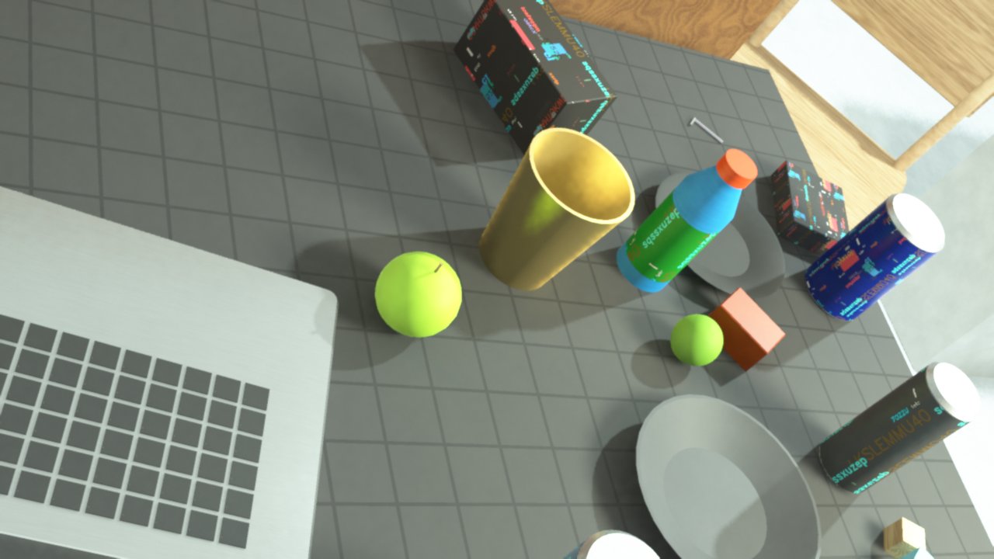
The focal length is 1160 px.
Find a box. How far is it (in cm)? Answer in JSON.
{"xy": [533, 69], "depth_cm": 99.9}
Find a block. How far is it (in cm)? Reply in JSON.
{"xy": [902, 538], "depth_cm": 94.1}
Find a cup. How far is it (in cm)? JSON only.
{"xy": [542, 222], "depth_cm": 85.8}
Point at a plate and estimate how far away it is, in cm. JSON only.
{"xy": [724, 484], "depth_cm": 90.5}
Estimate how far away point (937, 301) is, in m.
2.710
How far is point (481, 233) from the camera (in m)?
0.944
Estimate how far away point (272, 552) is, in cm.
68.1
